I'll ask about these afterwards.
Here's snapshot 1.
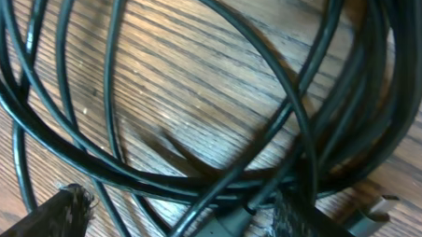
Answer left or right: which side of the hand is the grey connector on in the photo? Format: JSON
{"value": "right"}
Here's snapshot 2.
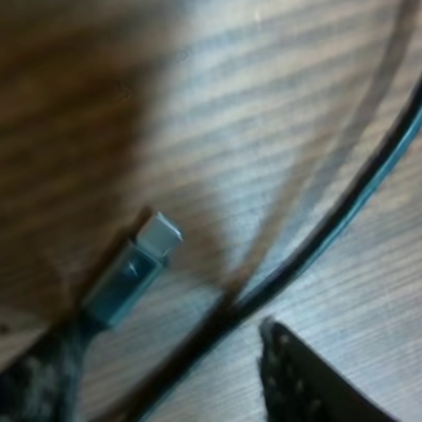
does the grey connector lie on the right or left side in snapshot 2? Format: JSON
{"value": "left"}
